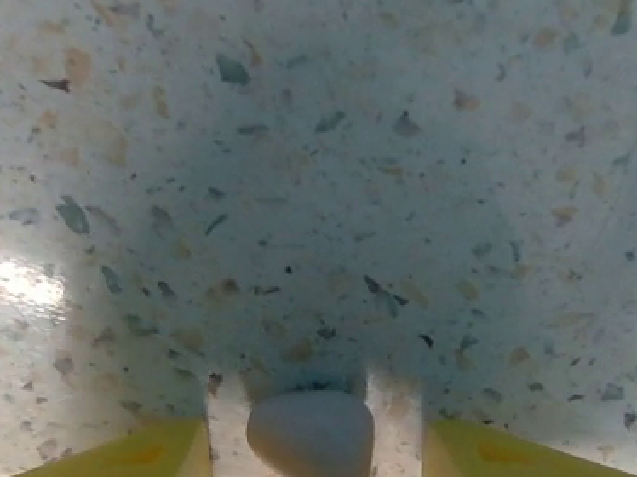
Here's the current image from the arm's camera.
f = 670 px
Please find the distance between the pale earbud at column 312, row 440 and the gripper's fingertips.
=> 0.3 inches
